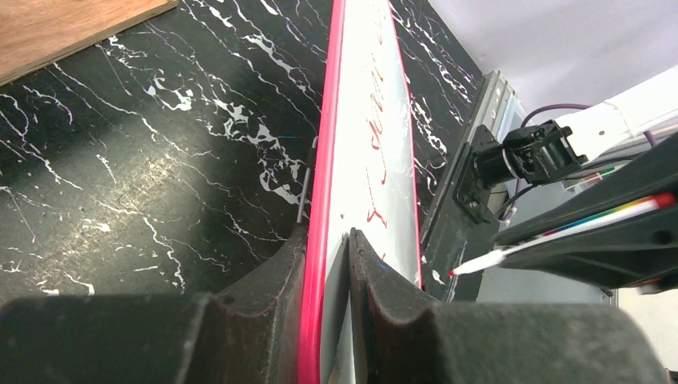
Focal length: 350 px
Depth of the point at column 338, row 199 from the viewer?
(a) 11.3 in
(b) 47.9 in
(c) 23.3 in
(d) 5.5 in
(d)

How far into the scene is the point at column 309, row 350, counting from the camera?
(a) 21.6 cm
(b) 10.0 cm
(b)

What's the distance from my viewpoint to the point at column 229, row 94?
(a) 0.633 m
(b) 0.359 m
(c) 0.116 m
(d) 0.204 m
(b)

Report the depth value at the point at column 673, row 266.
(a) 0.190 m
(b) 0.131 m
(a)

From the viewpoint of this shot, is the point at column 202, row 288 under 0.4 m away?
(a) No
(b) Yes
(b)

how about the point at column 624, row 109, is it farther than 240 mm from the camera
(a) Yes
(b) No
(a)

